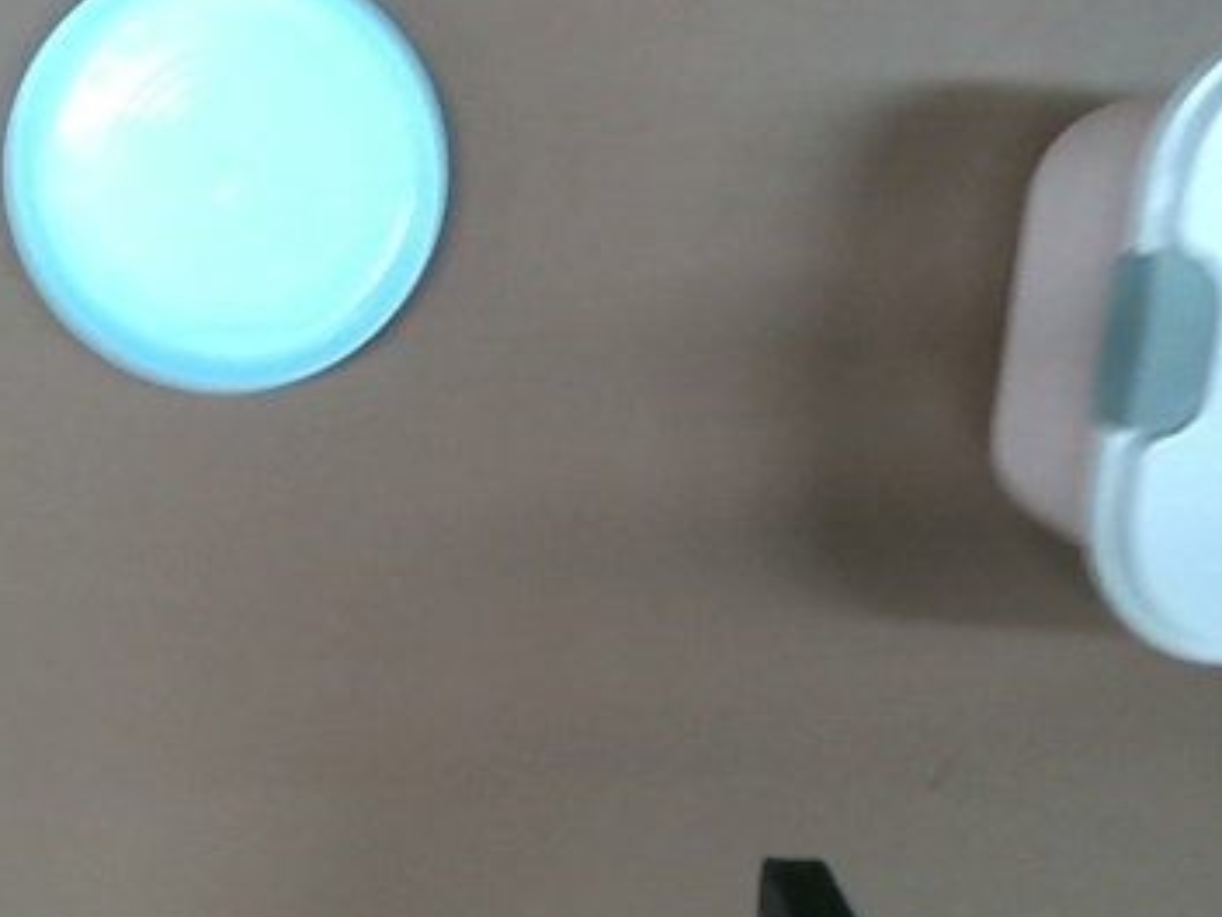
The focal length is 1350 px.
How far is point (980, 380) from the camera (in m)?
0.638
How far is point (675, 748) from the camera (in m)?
0.660
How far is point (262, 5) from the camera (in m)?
0.572
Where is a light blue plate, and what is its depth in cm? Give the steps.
Location: (220, 158)
Edges: (70, 327), (382, 15)
Span in the image = √((382 − 70)² + (327 − 15)²) = 441 px
Physical span ≈ 19.0 cm
Depth = focal length × physical span / span in the image = 1350 × 19.0 / 441 = 58.2 cm
